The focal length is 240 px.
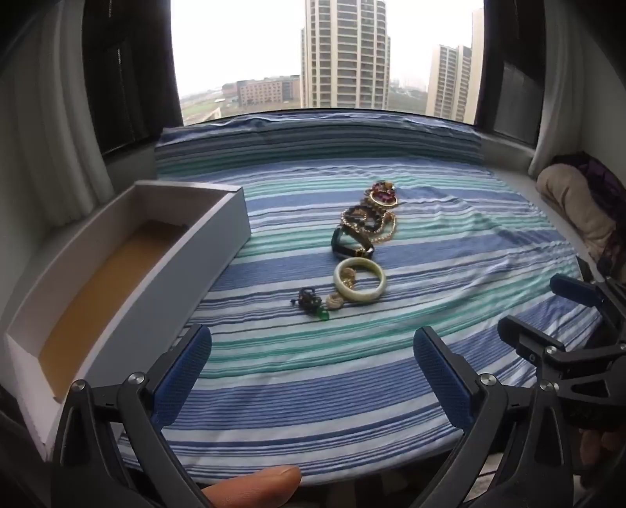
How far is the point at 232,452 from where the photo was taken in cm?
18.0

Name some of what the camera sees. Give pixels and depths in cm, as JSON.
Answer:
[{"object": "striped bedsheet", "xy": [450, 250], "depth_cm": 39.4}]

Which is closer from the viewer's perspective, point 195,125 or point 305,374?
point 305,374

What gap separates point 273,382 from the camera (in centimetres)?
24.3

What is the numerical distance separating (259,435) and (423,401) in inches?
7.26

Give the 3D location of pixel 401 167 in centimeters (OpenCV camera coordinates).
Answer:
(27.3, -27.5, 65.5)

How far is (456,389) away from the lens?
0.065 meters

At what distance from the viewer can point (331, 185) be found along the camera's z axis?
56.5 centimetres

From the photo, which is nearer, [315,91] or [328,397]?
[328,397]

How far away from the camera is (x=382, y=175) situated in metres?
0.610

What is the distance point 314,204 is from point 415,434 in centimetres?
44.6

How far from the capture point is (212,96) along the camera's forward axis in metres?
0.671

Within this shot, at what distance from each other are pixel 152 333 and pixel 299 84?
0.867 m

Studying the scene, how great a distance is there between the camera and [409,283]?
1.126ft

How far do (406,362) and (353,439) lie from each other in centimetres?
11.1

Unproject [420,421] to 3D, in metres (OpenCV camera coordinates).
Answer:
(0.120, 0.179, 0.200)

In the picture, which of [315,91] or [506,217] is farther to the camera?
[315,91]

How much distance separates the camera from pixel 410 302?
31.9 cm
